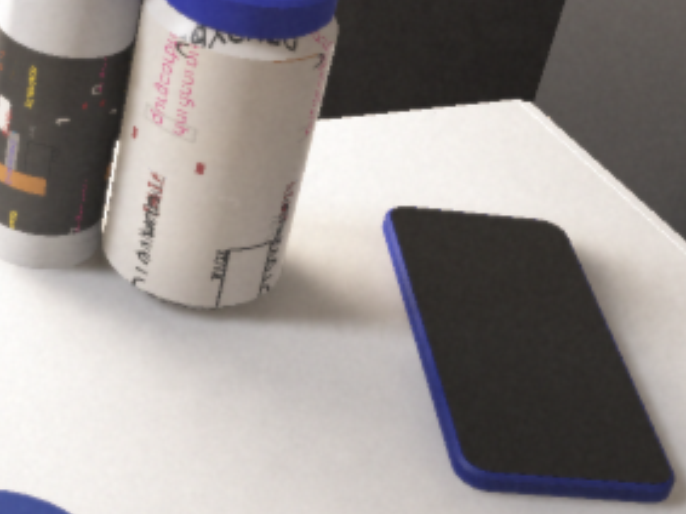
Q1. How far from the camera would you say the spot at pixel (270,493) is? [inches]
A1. Roughly 21.7 in from the viewpoint.

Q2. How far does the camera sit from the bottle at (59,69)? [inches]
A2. I'd estimate 22.7 in.

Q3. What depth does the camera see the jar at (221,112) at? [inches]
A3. The camera is 22.5 in from the jar at (221,112).

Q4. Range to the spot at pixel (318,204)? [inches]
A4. About 27.5 in.

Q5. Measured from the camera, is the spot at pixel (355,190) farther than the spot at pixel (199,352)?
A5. yes

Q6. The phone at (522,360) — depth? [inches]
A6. Its depth is about 24.7 in.

